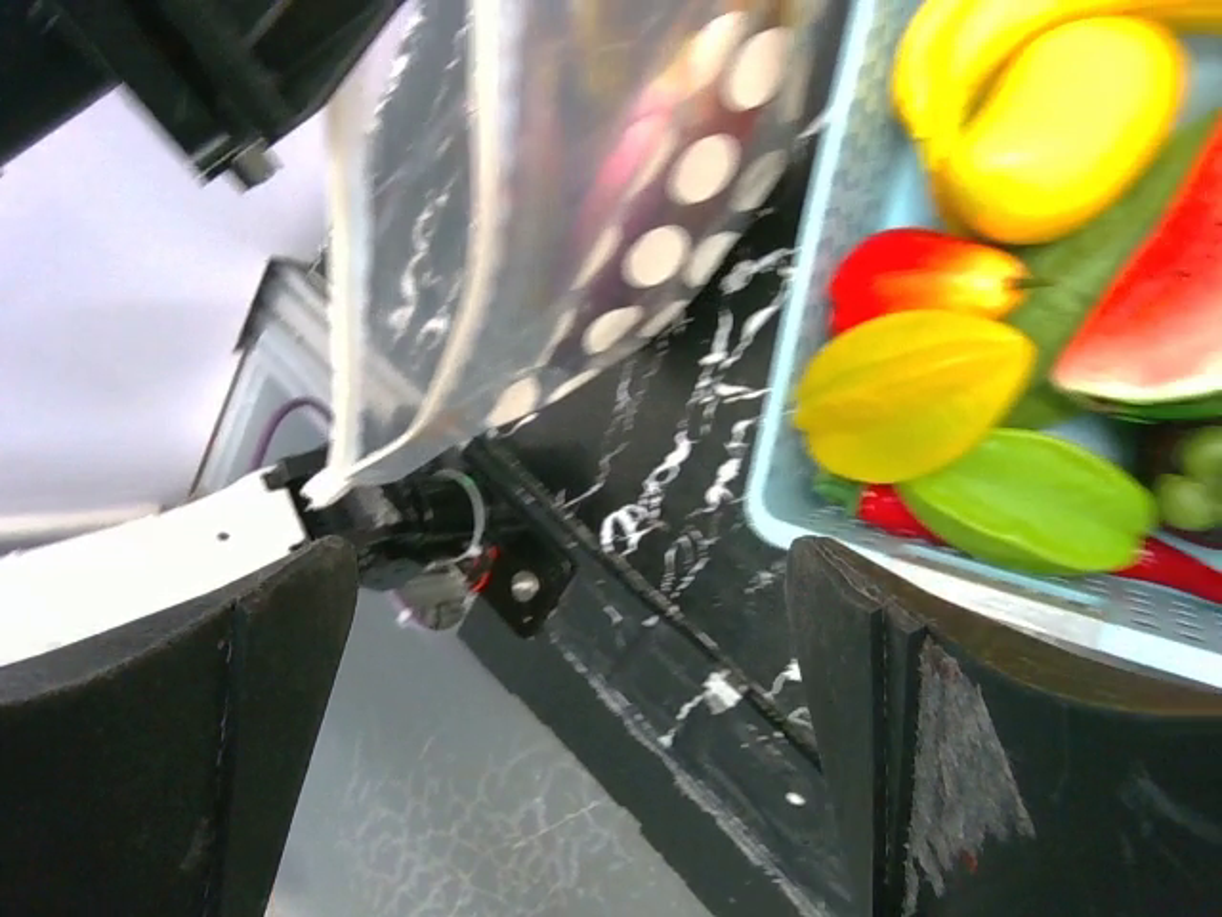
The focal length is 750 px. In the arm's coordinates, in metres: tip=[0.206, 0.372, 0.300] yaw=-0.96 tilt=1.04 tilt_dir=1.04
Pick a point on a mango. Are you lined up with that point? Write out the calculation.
Mango: pixel (1075, 119)
Spot straight below the gripper: (873, 513)
Error right in the picture ≈ 0.081 m
Error up in the picture ≈ 0.146 m
Picture right, in the arm's axes = (cos(yaw), sin(yaw)) = (cos(-0.96), sin(-0.96)) = (0.574, -0.819)
Picture up, in the arm's axes = (-sin(yaw), cos(yaw)) = (0.819, 0.574)
Move = error right × picture right + error up × picture up = 0.081 × (0.574, -0.819) + 0.146 × (0.819, 0.574) = (0.166, 0.017) m
Goal = tip + move = (0.206, 0.372) + (0.166, 0.017) = (0.372, 0.389) m
Distance to move = √(0.166² + 0.017²) = 0.167 m
Lined up (within 0.02 m)? 0.167 ≥ 0.02, so no
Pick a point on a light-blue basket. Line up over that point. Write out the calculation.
Light-blue basket: pixel (867, 186)
Spot straight below the gripper: (873, 513)
Error right in the picture ≈ -0.004 m
Error up in the picture ≈ 0.153 m
Picture right, in the arm's axes = (cos(yaw), sin(yaw)) = (cos(-0.96), sin(-0.96)) = (0.574, -0.819)
Picture up, in the arm's axes = (-sin(yaw), cos(yaw)) = (0.819, 0.574)
Move = error right × picture right + error up × picture up = -0.004 × (0.574, -0.819) + 0.153 × (0.819, 0.574) = (0.123, 0.091) m
Goal = tip + move = (0.206, 0.372) + (0.123, 0.091) = (0.329, 0.463) m
Distance to move = √(0.123² + 0.091²) = 0.153 m
Lined up to begin with (within 0.02 m)? 0.153 ≥ 0.02, so no
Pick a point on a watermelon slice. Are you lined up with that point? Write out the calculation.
Watermelon slice: pixel (1142, 362)
Spot straight below the gripper: (873, 513)
Error right in the picture ≈ 0.100 m
Error up in the picture ≈ 0.053 m
Picture right, in the arm's axes = (cos(yaw), sin(yaw)) = (cos(-0.96), sin(-0.96)) = (0.574, -0.819)
Picture up, in the arm's axes = (-sin(yaw), cos(yaw)) = (0.819, 0.574)
Move = error right × picture right + error up × picture up = 0.100 × (0.574, -0.819) + 0.053 × (0.819, 0.574) = (0.101, -0.051) m
Goal = tip + move = (0.206, 0.372) + (0.101, -0.051) = (0.307, 0.321) m
Distance to move = √(0.101² + (-0.051)²) = 0.113 m
Lined up (within 0.02 m)? 0.113 ≥ 0.02, so no
